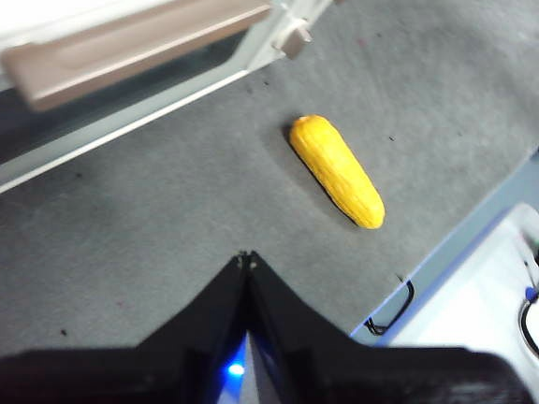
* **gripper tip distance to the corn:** 30.8cm
